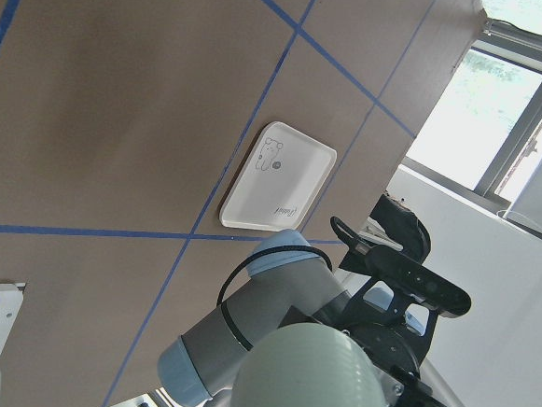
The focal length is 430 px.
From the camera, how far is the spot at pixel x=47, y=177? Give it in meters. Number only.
0.514
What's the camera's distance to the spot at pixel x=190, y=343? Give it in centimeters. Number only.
50.1
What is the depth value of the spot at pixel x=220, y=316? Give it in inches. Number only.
19.8
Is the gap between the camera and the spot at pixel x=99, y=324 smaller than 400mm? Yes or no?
No.
